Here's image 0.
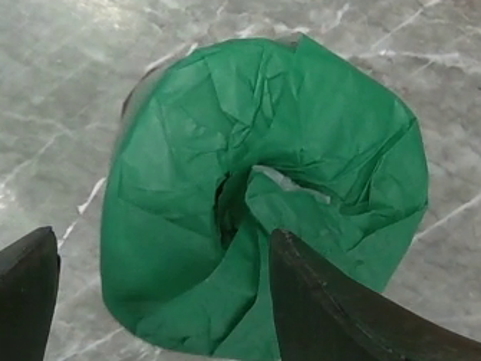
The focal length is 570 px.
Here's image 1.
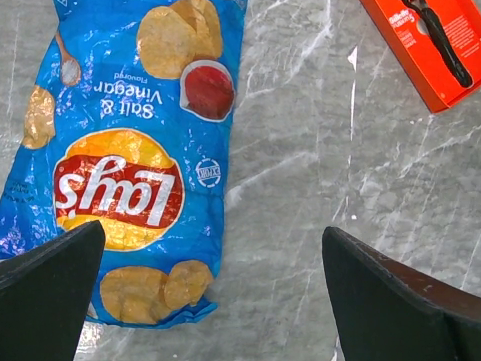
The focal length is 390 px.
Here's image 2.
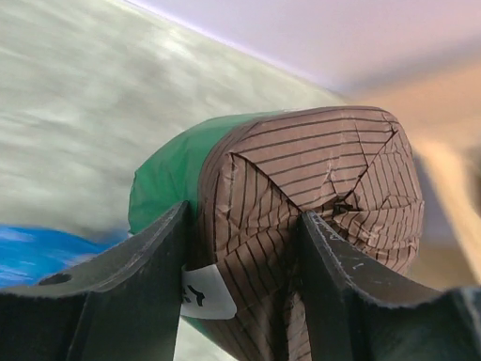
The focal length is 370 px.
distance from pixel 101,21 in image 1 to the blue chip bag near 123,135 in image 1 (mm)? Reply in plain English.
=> Going straight from pixel 101,21 in image 1 to the blue chip bag near 123,135 in image 1 covers 89mm.
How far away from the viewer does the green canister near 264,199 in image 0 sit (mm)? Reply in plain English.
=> The camera's distance to the green canister near 264,199 in image 0 comes out to 190mm.
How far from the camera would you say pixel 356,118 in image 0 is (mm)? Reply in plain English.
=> Pixel 356,118 in image 0 appears at a camera distance of 191mm.
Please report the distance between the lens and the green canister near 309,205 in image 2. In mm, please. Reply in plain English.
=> Seen from the camera, the green canister near 309,205 in image 2 lies at a depth of 133mm.
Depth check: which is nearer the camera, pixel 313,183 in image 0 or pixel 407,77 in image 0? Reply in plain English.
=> Between pixel 313,183 in image 0 and pixel 407,77 in image 0, the lens is nearest to pixel 313,183 in image 0.
